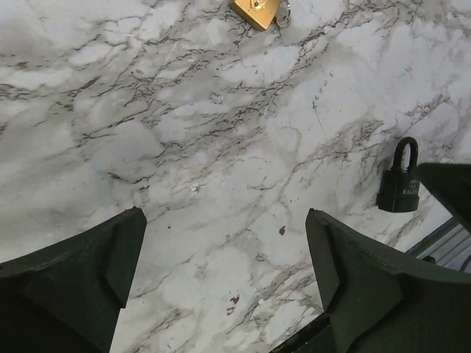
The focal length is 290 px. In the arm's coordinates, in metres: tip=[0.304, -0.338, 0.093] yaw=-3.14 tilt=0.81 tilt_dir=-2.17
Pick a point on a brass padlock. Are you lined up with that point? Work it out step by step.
Brass padlock: pixel (259, 12)
Where the gripper would land if lowered straight down: (174, 184)
Error right in the picture ≈ 0.062 m
Error up in the picture ≈ 0.121 m
Picture right, in the arm's axes = (cos(yaw), sin(yaw)) = (cos(-3.14), sin(-3.14)) = (-1.000, -0.002)
Picture up, in the arm's axes = (-sin(yaw), cos(yaw)) = (0.002, -1.000)
Move = error right × picture right + error up × picture up = 0.062 × (-1.000, -0.002) + 0.121 × (0.002, -1.000) = (-0.062, -0.121) m
Target = tip + move = (0.304, -0.338) + (-0.062, -0.121) = (0.242, -0.459) m
Distance to move = √((-0.062)² + (-0.121)²) = 0.136 m
Lined up (within 0.02 m)? 0.136 ≥ 0.02, so no
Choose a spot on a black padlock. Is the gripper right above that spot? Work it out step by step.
Black padlock: pixel (398, 196)
Where the gripper would land if lowered straight down: (174, 184)
Error right in the picture ≈ 0.255 m
Error up in the picture ≈ -0.042 m
Picture right, in the arm's axes = (cos(yaw), sin(yaw)) = (cos(-3.14), sin(-3.14)) = (-1.000, -0.002)
Picture up, in the arm's axes = (-sin(yaw), cos(yaw)) = (0.002, -1.000)
Move = error right × picture right + error up × picture up = 0.255 × (-1.000, -0.002) + (-0.042) × (0.002, -1.000) = (-0.255, 0.041) m
Target = tip + move = (0.304, -0.338) + (-0.255, 0.041) = (0.049, -0.297) m
Distance to move = √((-0.255)² + 0.041²) = 0.258 m
Lined up (within 0.02 m)? 0.258 ≥ 0.02, so no
